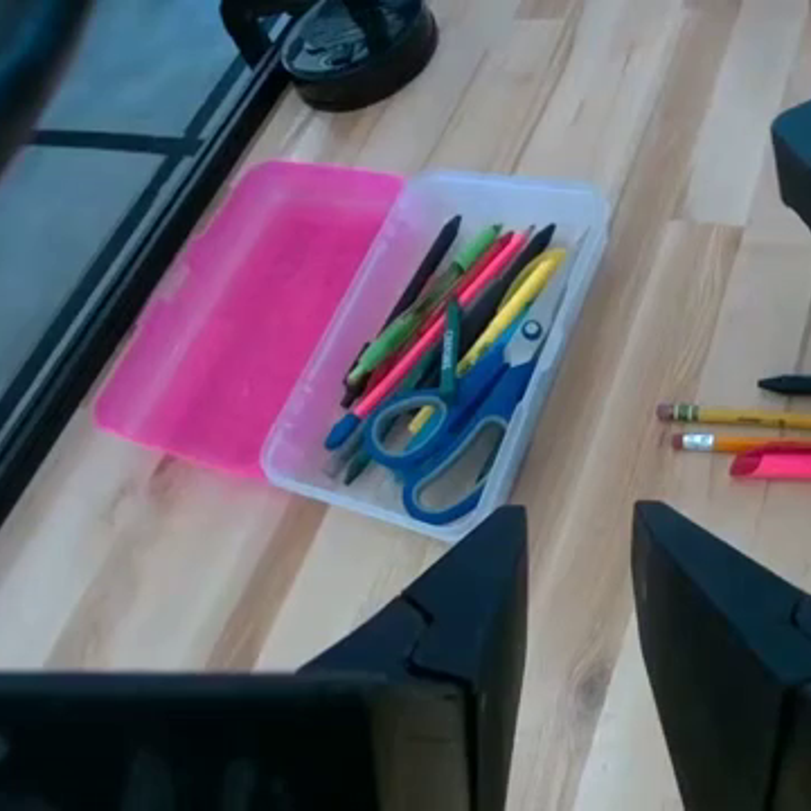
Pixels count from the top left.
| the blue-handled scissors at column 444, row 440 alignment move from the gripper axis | left 5 cm; down 9 cm |
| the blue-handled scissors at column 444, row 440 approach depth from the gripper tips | 25 cm |
